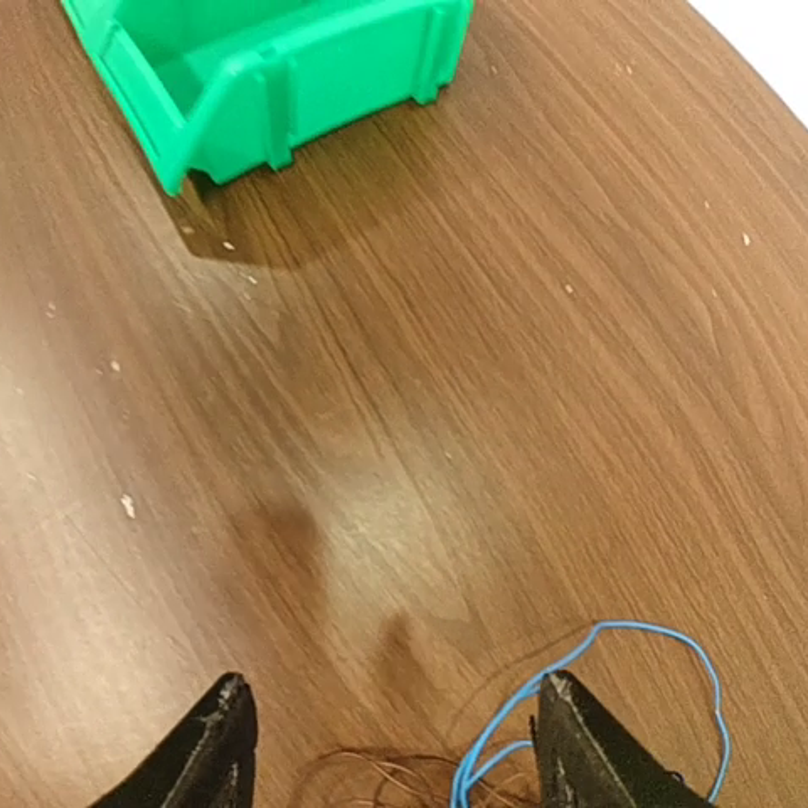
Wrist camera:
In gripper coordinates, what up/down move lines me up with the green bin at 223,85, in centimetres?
12.1 up
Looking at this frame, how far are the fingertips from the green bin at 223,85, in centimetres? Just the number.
21.1
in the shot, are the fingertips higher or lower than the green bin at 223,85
lower
